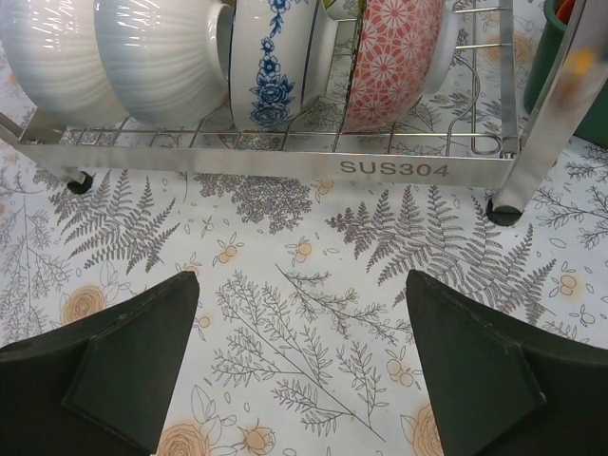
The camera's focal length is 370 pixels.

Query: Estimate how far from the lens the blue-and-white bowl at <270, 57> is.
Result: Close to 0.215m.
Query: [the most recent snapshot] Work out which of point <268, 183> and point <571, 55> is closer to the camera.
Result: Point <571, 55> is closer to the camera.
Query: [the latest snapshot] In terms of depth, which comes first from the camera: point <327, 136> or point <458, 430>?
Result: Point <458, 430>, by the look of it.
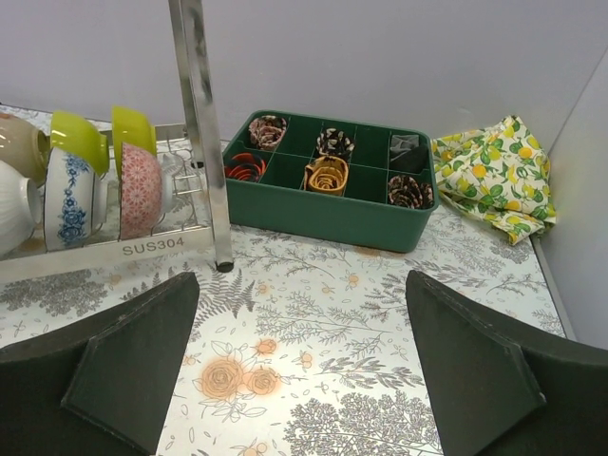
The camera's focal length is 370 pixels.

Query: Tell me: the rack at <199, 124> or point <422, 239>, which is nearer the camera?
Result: The rack at <199, 124>.
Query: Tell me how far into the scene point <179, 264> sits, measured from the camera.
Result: Approximately 0.483m.
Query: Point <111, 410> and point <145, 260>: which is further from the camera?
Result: Point <145, 260> is more distant.
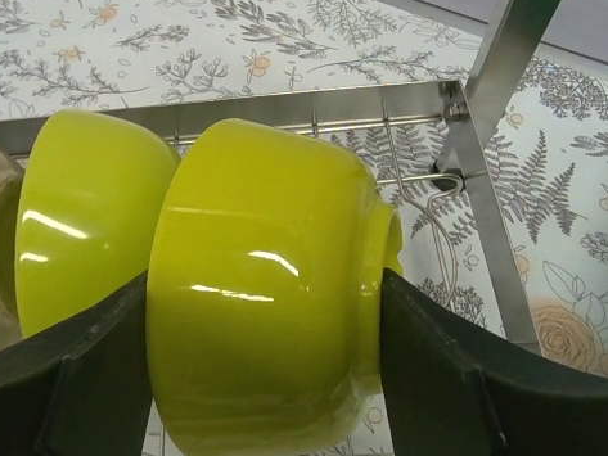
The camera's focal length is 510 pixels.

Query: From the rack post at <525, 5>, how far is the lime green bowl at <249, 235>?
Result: Around 0.145m.
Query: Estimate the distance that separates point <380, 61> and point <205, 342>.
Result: Just about 0.281m.
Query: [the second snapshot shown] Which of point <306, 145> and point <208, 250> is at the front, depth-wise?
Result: Point <208, 250>.
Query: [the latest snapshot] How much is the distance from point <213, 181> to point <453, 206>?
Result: Around 0.202m.
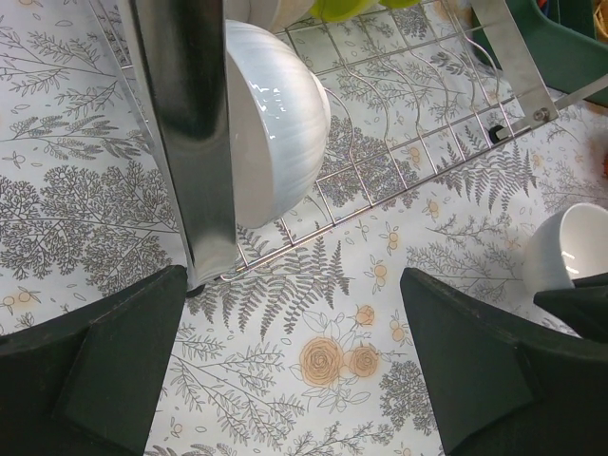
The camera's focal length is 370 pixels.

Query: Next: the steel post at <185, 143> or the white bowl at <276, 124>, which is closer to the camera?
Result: The steel post is closest.
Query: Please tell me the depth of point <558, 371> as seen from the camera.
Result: 0.060m from the camera.
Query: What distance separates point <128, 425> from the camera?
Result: The camera is 0.102m from point <128, 425>.
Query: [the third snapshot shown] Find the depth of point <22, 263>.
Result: The camera is 0.144m from point <22, 263>.
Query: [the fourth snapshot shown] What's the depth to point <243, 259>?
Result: 0.304m from the camera.
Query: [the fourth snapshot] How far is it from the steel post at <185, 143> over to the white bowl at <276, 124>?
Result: Roughly 0.079m in a straight line.
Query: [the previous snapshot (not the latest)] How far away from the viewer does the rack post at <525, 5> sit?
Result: The depth is 0.191m.
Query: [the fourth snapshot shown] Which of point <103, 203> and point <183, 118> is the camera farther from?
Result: Point <103, 203> is the more distant one.
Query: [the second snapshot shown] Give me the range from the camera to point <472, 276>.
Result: It's 0.500m away.
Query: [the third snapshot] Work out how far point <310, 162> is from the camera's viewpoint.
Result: The camera is 0.142m from point <310, 162>.
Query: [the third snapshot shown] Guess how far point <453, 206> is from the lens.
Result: Somewhere near 0.299m.
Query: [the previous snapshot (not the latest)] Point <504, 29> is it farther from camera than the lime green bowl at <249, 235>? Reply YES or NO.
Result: YES
